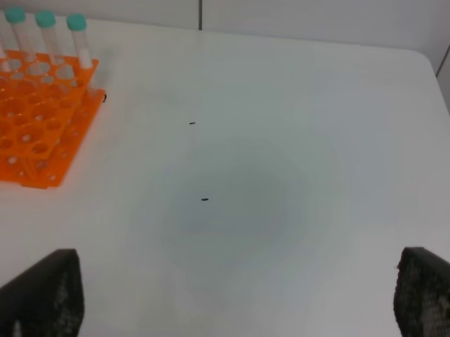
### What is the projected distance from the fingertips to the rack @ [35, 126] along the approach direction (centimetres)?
32.6 cm from the fingertips.

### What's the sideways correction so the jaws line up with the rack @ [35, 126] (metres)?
Around 0.186 m to the left.

